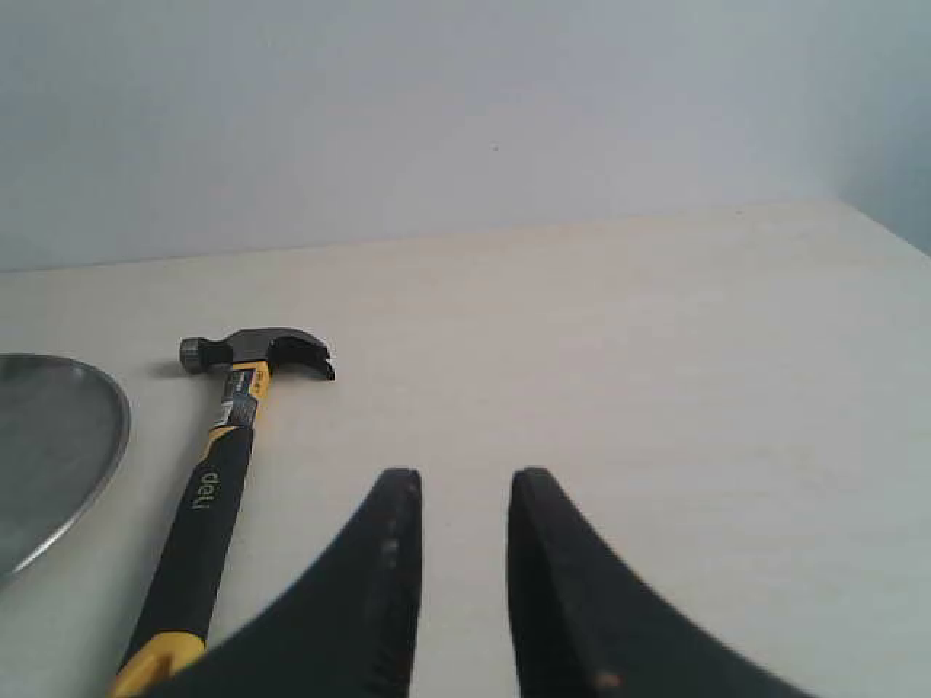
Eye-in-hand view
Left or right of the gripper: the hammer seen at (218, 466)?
left
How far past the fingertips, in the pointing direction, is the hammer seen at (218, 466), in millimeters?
232 mm
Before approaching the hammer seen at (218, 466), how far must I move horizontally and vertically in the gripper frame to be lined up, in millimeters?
left by 128 mm, down by 132 mm
